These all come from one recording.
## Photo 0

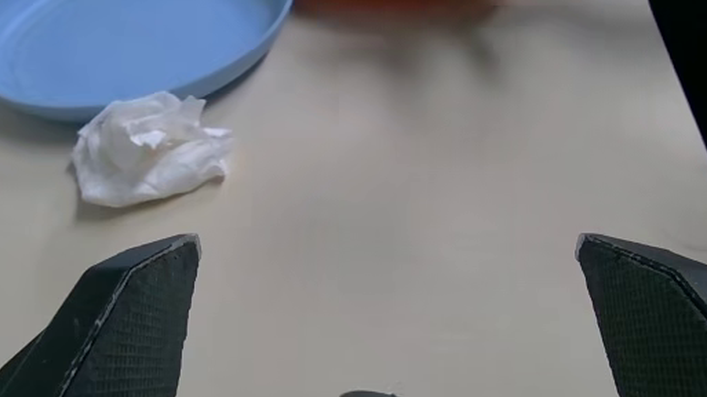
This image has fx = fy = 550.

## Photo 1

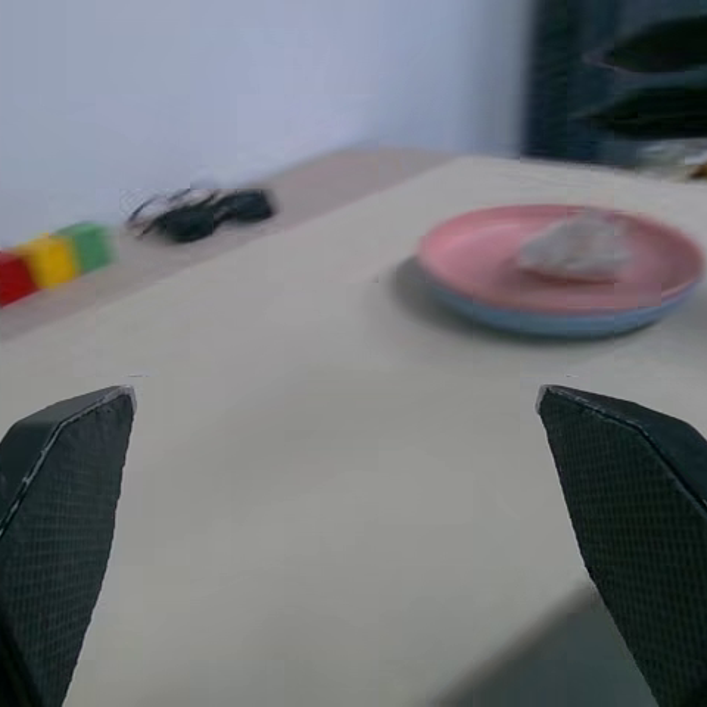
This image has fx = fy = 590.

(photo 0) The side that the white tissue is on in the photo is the left.
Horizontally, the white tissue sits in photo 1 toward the right.
